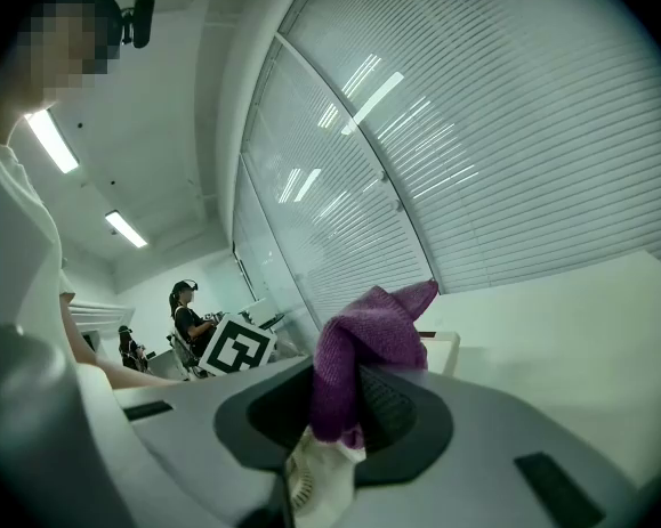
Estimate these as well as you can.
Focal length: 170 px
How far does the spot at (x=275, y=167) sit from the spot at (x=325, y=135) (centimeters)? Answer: 56.0 cm
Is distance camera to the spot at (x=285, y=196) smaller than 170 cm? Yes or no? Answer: Yes
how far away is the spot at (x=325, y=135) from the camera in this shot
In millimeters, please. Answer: 646 mm
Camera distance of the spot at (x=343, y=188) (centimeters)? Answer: 69.2 cm
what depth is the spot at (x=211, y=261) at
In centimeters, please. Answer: 383.3 cm
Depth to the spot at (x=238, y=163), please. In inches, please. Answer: 62.5 in
